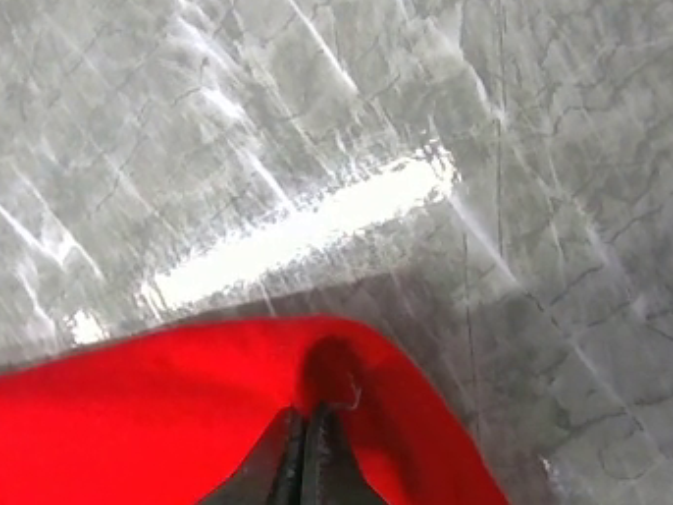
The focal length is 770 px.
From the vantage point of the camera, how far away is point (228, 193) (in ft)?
0.519

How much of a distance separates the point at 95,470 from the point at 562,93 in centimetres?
14.0

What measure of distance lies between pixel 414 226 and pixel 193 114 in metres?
0.050

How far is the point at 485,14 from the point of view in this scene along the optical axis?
12.9cm

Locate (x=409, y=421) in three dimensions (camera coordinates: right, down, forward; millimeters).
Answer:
(14, 33, 146)

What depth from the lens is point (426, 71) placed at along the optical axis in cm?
13.5

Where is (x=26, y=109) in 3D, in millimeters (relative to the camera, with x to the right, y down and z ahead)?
(-69, -32, 175)

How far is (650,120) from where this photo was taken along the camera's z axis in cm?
12.2

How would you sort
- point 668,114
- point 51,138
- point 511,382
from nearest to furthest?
point 668,114, point 511,382, point 51,138

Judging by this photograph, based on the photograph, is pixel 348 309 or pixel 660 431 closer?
pixel 660 431

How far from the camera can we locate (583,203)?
0.129 meters

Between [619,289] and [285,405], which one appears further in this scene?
[285,405]

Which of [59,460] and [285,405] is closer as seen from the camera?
[285,405]

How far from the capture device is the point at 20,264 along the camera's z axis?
0.618 feet

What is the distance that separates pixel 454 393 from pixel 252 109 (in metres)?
0.067

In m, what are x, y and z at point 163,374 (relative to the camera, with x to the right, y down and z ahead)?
(-0.039, 0.028, 0.173)

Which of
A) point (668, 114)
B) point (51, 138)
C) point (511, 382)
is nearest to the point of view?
point (668, 114)

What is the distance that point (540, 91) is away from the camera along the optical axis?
0.128 metres

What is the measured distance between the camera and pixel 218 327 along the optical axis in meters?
0.166

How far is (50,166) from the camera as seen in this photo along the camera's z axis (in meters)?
0.176

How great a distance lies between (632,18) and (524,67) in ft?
0.057

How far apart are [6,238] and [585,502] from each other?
144 millimetres
